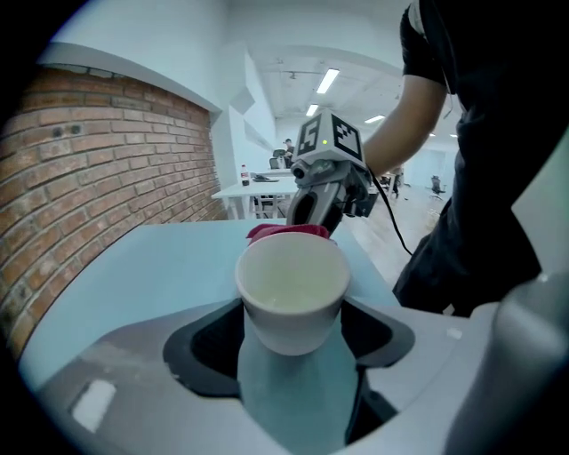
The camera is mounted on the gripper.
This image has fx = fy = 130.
Which one is more distant from the lens: pixel (289, 219) or pixel (177, 179)?
Answer:
pixel (177, 179)
Depth to pixel (370, 203), please.
Answer:
195 millimetres
How far off is pixel (231, 251) from whoever took this picture?
Answer:
256 millimetres
Please determine how far apart pixel (292, 194) and pixel (231, 251) are.
Answer:
531 millimetres
How far is pixel (177, 179) located from pixel (225, 173)?
Answer:
525 millimetres
